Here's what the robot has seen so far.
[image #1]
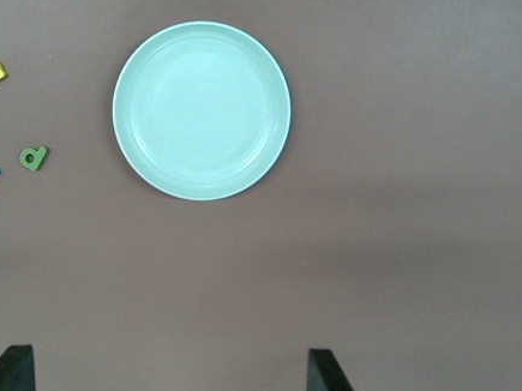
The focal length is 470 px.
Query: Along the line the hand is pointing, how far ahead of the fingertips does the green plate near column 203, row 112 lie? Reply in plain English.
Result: 390 millimeters forward.
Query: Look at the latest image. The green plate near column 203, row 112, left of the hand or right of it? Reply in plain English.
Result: I'd say right.
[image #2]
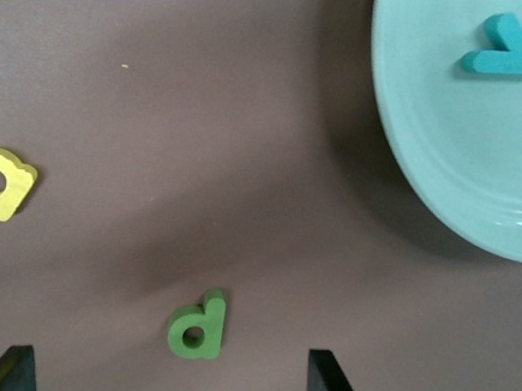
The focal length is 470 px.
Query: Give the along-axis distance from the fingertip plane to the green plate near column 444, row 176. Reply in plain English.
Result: 30 millimeters more.
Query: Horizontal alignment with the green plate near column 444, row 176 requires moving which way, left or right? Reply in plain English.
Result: From what I can see, right.
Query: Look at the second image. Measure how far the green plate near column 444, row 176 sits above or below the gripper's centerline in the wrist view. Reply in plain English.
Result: It's 62 millimeters up.
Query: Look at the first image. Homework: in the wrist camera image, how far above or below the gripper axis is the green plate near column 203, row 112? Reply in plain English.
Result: The green plate near column 203, row 112 is 106 millimeters up.
